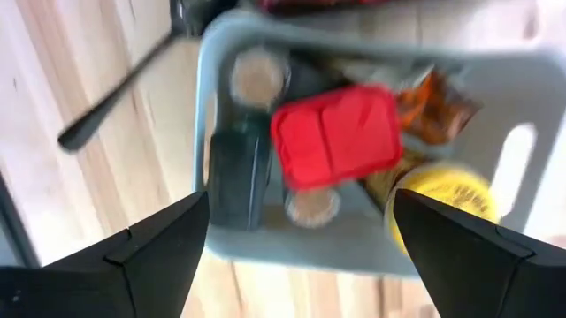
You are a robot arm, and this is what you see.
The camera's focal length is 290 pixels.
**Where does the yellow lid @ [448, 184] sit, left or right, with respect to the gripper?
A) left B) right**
B

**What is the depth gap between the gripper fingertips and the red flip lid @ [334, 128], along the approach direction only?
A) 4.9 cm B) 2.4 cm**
A

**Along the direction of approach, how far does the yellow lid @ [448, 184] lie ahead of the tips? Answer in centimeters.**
2.1 cm

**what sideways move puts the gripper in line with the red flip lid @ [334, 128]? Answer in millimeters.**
17 mm right

